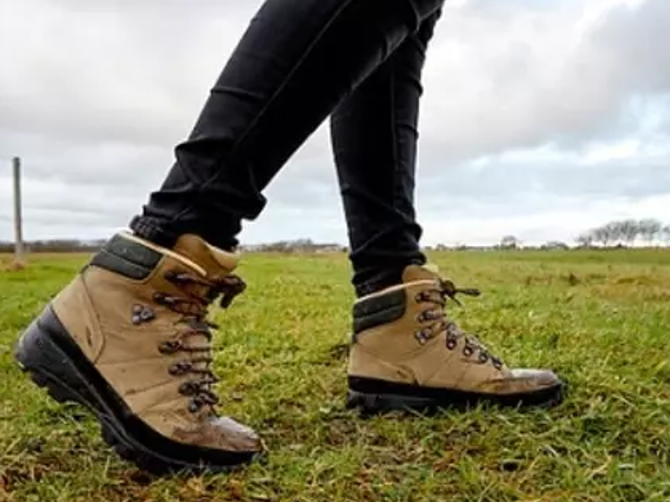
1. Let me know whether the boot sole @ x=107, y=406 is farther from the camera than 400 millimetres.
Yes.
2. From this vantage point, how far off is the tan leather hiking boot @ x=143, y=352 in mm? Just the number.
776
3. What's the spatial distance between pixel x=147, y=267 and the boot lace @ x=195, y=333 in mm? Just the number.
94
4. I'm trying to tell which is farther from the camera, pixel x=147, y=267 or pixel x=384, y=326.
pixel x=384, y=326
